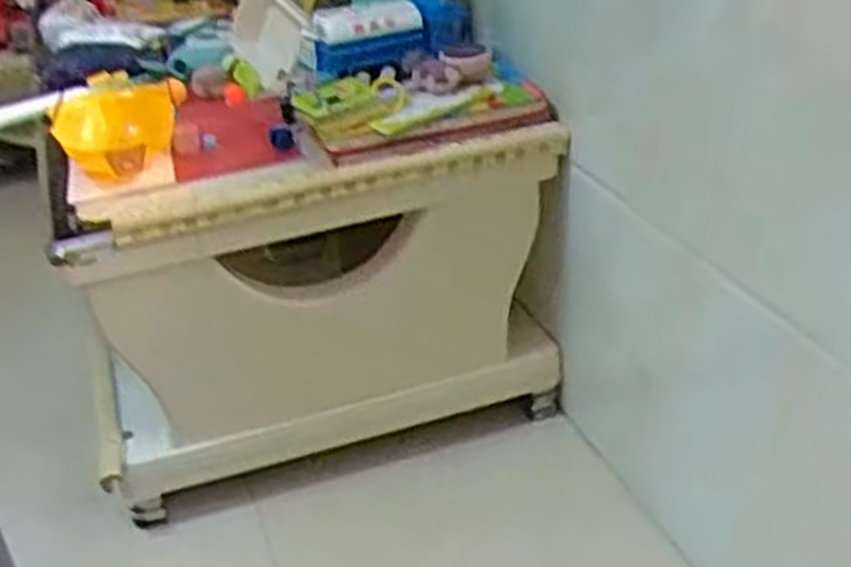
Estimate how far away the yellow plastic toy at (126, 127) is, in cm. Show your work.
Opposite edges: (50, 126), (175, 126)
Physical size ≈ 15.9 cm
Size in pixels = 175 - 50 = 125 px
Focal length ≈ 1020 px
Distance = focal length * physical size / size in pixels = 1020 * 15.9 / 125 = 129.7 cm
